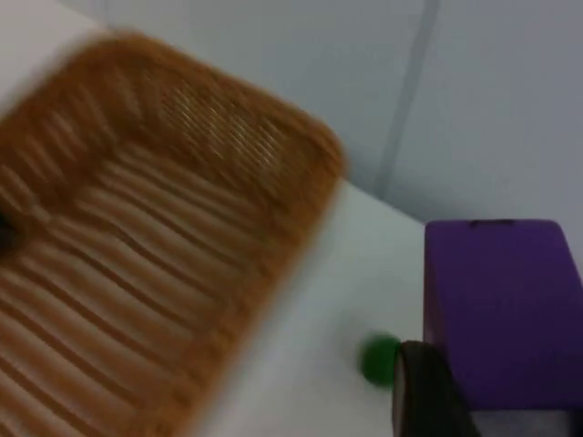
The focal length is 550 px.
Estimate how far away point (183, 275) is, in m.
0.529
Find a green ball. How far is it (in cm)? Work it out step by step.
Location: (379, 350)
Opposite edges: (373, 384), (382, 334)
Size in pixels = sqrt((382 - 373)^2 + (384 - 334)^2) = 51 px
Real size: about 4.3 cm
Depth = focal length * real size / size in pixels = 550 * 4.3 / 51 = 46.4 cm
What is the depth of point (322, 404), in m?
0.474
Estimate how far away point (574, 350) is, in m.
0.105
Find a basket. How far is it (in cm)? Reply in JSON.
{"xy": [167, 190], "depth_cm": 58.9}
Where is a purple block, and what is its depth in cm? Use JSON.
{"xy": [505, 291], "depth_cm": 11.3}
